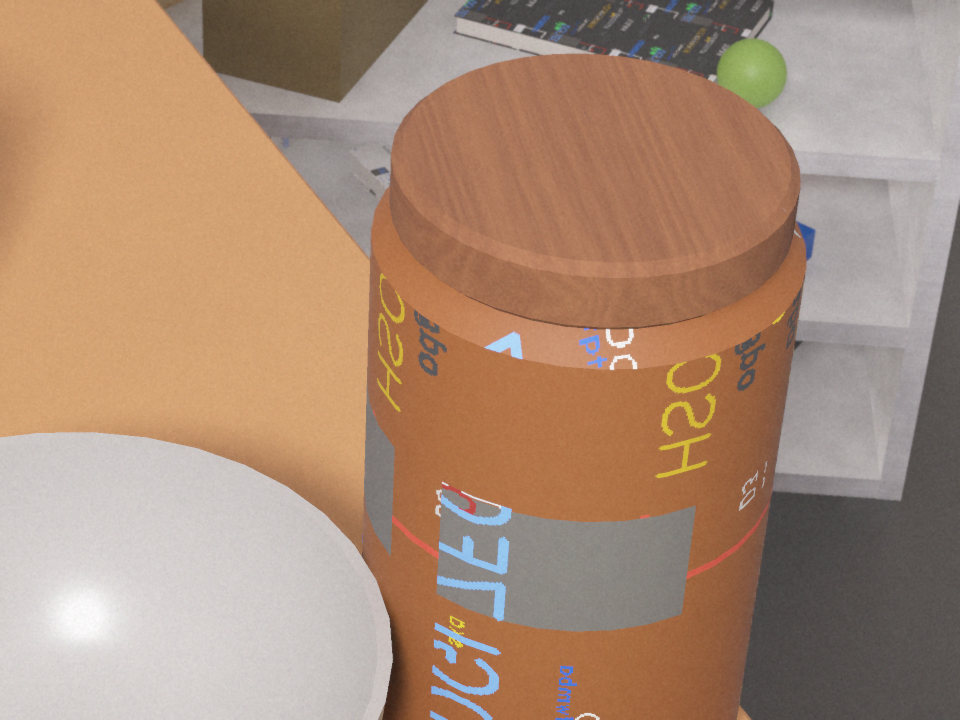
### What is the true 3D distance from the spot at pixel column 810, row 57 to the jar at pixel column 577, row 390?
~4.4 feet

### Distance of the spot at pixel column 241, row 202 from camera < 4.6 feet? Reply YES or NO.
YES

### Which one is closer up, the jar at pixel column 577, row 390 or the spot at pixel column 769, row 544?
The jar at pixel column 577, row 390

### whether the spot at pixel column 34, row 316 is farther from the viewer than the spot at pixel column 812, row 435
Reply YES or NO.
NO

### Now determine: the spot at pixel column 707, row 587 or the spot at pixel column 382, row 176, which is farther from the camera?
The spot at pixel column 382, row 176

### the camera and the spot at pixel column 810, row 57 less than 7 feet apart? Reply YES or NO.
YES

